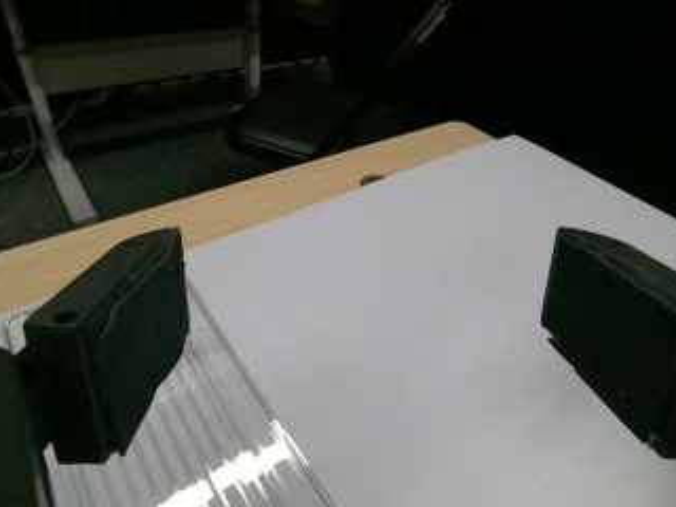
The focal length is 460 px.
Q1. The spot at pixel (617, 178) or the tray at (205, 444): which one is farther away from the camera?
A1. The spot at pixel (617, 178)

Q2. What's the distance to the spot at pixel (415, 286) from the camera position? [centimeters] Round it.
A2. 41 centimeters

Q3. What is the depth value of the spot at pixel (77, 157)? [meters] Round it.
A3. 1.63 meters

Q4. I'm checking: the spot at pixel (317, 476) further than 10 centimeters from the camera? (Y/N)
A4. Y

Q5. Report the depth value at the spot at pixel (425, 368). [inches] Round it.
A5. 13 inches

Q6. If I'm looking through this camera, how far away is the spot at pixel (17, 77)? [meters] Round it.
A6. 1.59 meters

